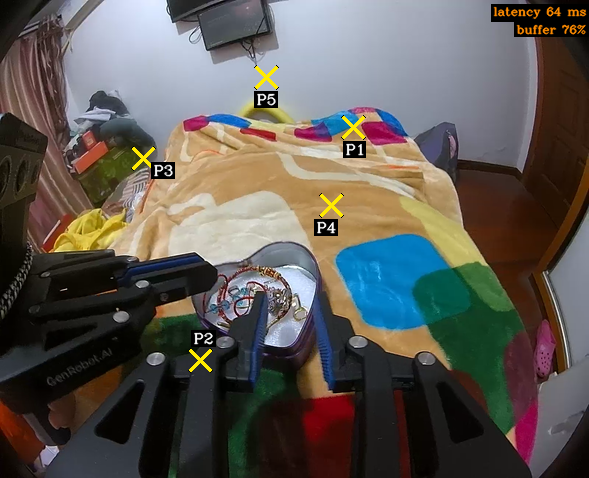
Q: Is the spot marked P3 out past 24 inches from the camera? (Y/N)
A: Y.
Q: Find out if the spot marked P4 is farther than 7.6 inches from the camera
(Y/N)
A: Y.
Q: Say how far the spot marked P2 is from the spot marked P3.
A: In the real scene, the spot marked P2 and the spot marked P3 are separated by 77.6 inches, point to point.
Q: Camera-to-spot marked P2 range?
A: The spot marked P2 has a depth from the camera of 2.5 inches.
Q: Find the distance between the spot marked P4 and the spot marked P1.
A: The distance from the spot marked P4 to the spot marked P1 is 17.6 inches.
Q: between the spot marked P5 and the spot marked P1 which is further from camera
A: Depth comparison of the spot marked P5 and the spot marked P1: the farther is the spot marked P5.
